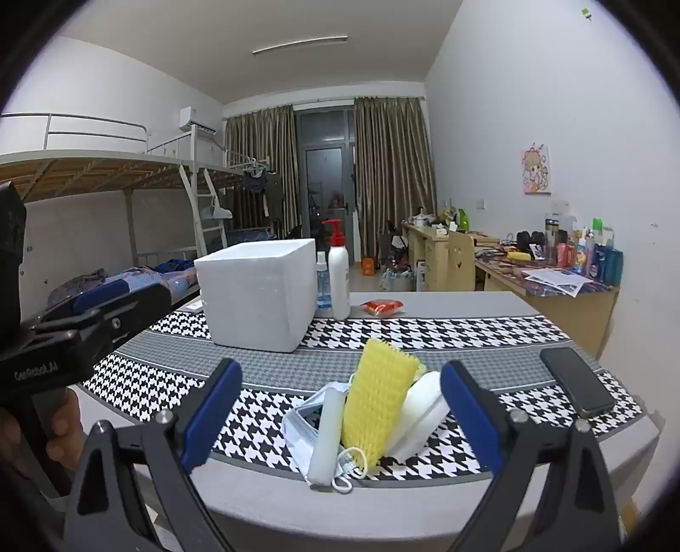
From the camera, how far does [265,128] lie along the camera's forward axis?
3447mm

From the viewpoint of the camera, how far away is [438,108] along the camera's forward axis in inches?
105.79

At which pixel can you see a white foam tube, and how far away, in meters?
[327, 437], 0.212 meters

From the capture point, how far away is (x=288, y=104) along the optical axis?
130.18 inches

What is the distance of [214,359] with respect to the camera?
38.3cm

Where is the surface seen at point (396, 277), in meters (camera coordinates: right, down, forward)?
(0.567, -0.114, 2.617)

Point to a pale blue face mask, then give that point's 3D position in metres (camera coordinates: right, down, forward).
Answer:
(304,429), at (-0.034, 0.134, 0.221)

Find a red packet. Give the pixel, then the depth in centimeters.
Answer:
(382,306), 51.7 centimeters

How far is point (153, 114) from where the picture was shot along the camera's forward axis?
194.0 cm

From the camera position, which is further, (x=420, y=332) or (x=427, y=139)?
(x=427, y=139)

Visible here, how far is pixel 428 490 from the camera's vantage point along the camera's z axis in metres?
0.164

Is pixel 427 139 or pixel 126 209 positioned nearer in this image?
pixel 126 209

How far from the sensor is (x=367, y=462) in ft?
0.602

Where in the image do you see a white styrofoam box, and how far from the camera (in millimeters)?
(259,292), 375 millimeters

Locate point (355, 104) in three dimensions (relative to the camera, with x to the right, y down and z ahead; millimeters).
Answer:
(220, -2805, 3234)

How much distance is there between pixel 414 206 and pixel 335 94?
2193 mm

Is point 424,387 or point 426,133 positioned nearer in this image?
point 424,387

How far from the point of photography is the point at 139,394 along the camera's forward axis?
10.74 inches

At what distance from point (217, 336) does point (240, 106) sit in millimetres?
4563

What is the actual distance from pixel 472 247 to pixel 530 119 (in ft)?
3.344

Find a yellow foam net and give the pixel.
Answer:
(378, 403)

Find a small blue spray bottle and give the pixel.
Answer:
(322, 280)

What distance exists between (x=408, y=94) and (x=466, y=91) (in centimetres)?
175.0
